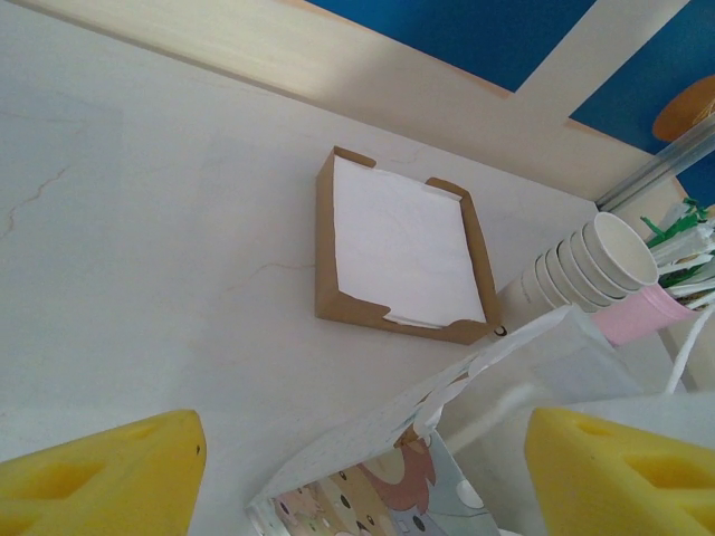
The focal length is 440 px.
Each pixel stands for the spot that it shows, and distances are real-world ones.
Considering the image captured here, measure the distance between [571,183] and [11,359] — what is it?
3.039 feet

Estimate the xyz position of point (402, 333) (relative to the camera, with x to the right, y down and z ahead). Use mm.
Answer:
(50, 74, 492)

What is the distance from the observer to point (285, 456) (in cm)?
37.1

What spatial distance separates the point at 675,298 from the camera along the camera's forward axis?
519 mm

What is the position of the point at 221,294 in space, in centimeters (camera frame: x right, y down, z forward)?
(-13.1, 2.6, 42.2)

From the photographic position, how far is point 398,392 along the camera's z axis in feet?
1.496

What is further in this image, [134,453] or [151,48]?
[151,48]

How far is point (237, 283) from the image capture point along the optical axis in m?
0.436

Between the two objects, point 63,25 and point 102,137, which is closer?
point 102,137

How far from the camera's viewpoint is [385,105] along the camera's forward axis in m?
0.679

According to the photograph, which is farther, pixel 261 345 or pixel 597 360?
pixel 261 345

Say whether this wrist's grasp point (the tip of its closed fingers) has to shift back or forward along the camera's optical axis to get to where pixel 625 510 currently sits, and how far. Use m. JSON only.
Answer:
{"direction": "back", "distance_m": 0.033}

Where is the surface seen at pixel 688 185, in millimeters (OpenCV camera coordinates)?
(622, -154, 818)

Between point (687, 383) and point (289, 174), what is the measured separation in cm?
74.0

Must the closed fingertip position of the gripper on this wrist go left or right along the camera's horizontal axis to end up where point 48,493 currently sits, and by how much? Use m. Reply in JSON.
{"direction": "left", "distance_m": 0.050}

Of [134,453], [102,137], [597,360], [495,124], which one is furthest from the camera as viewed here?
[495,124]

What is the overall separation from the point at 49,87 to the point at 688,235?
702 millimetres

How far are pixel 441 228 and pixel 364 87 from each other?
0.825 feet

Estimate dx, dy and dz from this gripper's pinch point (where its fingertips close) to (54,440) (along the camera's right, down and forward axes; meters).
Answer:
(-0.215, 0.087, 0.212)

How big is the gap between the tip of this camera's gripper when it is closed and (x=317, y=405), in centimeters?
33.0

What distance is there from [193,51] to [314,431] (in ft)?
1.633

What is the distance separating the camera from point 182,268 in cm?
41.7

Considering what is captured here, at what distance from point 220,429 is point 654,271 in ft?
1.452

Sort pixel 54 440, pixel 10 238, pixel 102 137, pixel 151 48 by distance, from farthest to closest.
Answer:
pixel 151 48 > pixel 102 137 > pixel 10 238 > pixel 54 440

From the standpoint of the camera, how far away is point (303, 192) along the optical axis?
541 millimetres

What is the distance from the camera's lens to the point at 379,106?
0.679 metres

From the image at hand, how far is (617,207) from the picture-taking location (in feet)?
3.031
